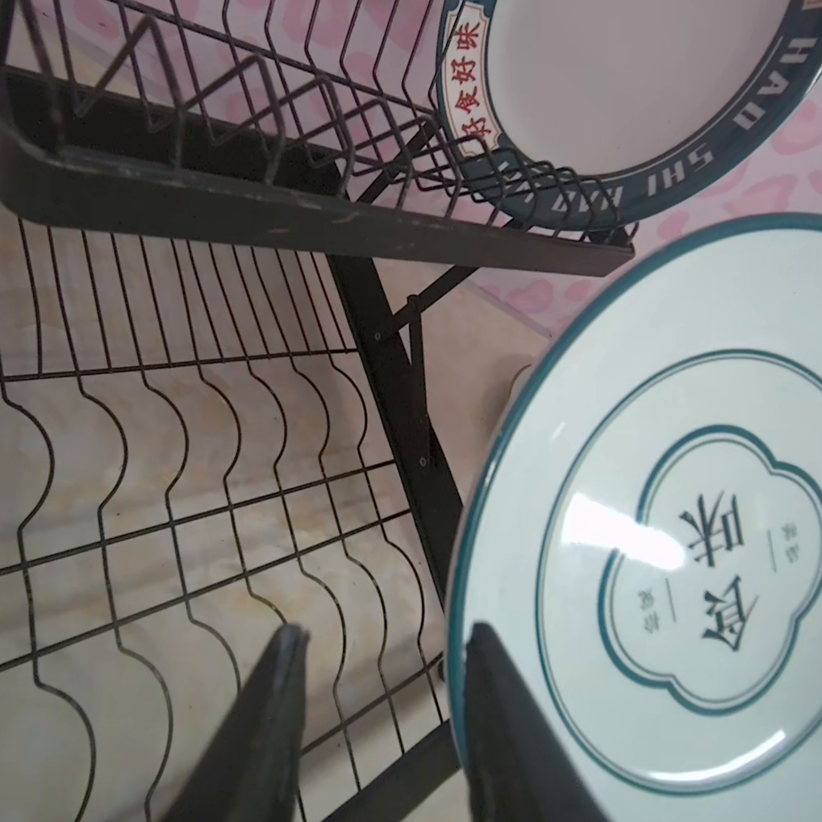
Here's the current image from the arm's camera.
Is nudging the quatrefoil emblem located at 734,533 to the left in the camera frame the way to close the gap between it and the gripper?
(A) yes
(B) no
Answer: (A)
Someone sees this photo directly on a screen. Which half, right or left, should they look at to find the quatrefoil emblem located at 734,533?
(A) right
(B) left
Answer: (A)
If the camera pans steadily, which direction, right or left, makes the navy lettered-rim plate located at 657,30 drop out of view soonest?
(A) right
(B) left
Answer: (B)
